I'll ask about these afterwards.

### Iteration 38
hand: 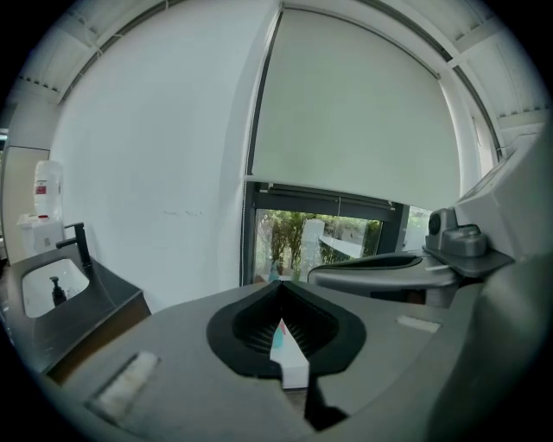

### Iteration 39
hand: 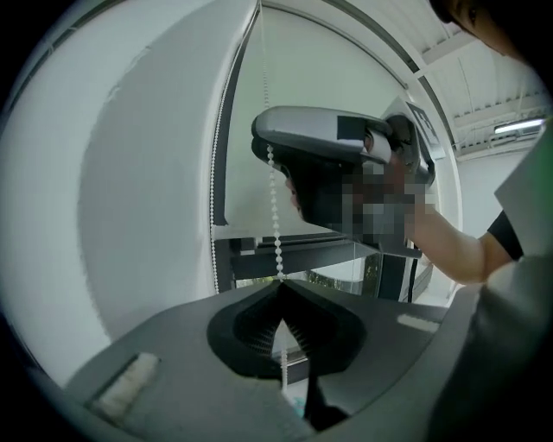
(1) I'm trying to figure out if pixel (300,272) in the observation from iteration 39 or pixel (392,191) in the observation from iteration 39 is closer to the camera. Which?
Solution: pixel (392,191) in the observation from iteration 39
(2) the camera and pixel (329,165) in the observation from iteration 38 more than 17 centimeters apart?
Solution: Yes
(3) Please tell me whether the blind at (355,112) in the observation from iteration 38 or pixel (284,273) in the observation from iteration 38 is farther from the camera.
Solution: pixel (284,273) in the observation from iteration 38
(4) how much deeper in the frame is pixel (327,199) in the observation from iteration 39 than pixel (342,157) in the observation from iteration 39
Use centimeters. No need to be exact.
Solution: 3
